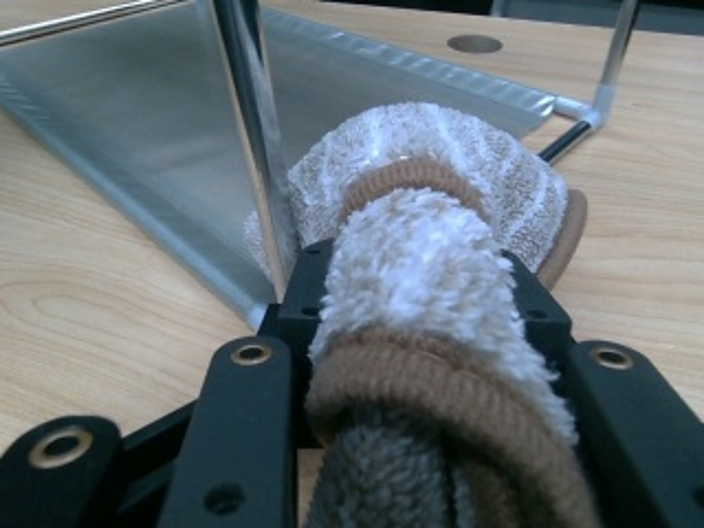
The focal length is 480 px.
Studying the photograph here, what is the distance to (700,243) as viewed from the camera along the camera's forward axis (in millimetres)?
227

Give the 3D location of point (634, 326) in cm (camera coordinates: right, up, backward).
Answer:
(11.5, -2.6, -19.1)

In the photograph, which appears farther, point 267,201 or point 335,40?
point 335,40

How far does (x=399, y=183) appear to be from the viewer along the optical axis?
0.099 m

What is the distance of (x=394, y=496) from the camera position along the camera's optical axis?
0.061 metres

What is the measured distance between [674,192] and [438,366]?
26.1cm

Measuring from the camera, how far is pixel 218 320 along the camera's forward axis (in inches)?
7.90

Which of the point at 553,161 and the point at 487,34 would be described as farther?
the point at 487,34

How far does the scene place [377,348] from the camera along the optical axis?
6.8 centimetres

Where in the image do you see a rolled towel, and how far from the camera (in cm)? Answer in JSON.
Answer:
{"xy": [427, 221], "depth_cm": 8.5}

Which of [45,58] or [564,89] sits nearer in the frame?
[564,89]

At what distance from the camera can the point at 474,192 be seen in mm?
100

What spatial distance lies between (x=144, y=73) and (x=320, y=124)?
17.8 cm

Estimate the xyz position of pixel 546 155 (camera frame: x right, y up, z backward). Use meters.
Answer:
(0.116, 0.065, -0.281)

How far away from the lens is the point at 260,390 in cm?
6.7

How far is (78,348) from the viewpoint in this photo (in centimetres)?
19.2

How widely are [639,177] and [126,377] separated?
28.1 cm

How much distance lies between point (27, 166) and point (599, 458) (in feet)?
1.107
